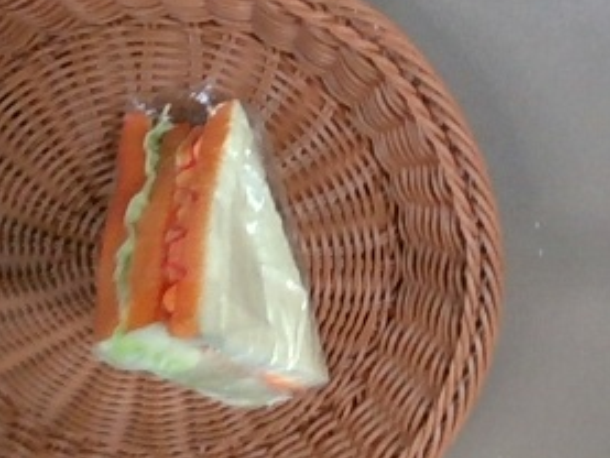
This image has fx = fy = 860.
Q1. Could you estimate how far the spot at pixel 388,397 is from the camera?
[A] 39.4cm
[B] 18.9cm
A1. A

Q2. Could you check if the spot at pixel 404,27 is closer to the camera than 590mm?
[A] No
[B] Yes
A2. B

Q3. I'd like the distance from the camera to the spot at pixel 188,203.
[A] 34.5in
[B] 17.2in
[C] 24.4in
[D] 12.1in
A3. D

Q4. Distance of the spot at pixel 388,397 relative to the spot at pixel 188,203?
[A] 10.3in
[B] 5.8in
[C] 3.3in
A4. B

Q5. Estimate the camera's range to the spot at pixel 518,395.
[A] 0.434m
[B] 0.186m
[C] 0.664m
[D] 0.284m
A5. A

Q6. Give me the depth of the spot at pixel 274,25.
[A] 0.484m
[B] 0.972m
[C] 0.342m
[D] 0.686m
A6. C

